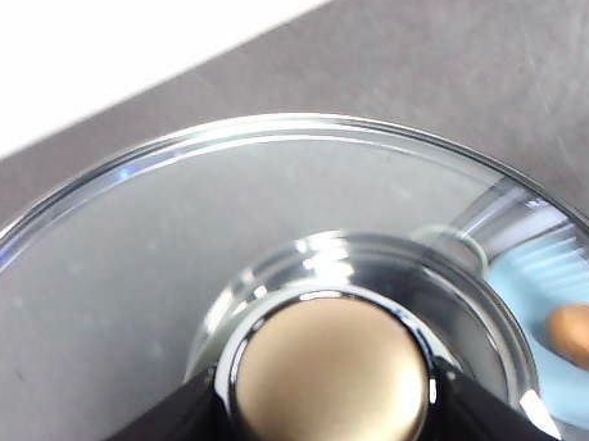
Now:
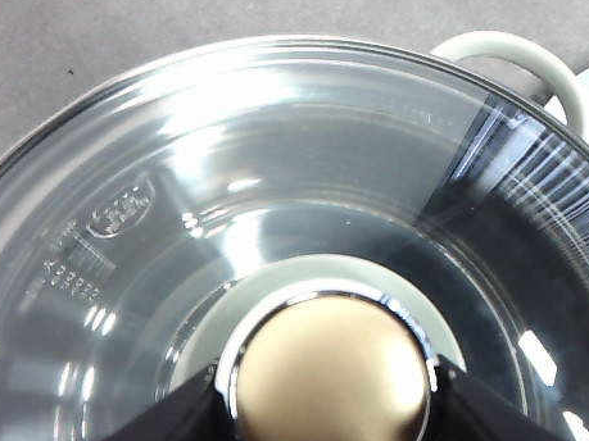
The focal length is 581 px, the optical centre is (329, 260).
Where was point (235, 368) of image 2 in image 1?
moved
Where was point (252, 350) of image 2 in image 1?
moved
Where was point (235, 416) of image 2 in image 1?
moved
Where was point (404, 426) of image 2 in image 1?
moved
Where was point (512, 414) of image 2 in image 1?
on the gripper
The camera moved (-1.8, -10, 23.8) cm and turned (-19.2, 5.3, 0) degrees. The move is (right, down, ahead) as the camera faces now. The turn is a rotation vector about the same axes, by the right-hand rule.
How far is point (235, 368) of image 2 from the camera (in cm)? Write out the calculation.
Match in image 1: it moved, so can't triangulate
Depth ~ 11.4 cm
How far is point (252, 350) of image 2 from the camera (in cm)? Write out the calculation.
Match in image 1: it moved, so can't triangulate
Depth ~ 11.1 cm
